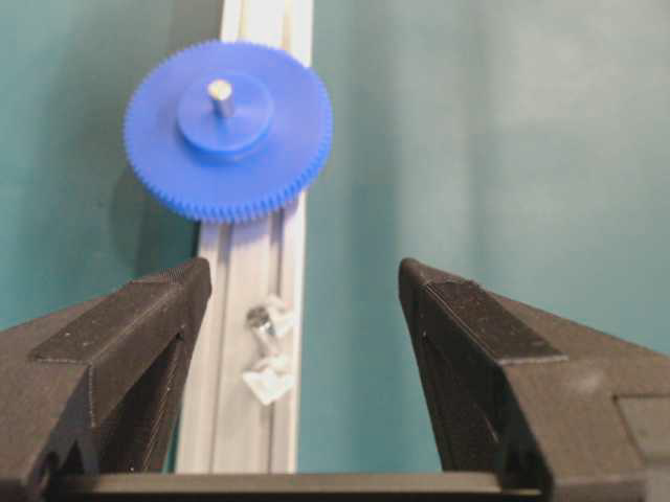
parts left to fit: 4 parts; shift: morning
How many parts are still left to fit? 4 parts
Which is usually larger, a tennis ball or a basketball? A basketball is usually larger than a tennis ball.
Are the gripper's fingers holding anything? No, they're empty.
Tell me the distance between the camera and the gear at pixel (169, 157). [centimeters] 37.2 centimeters
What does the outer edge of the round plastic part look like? It is lined with many small, evenly spaced teeth.
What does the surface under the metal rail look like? A plain blue-green surface
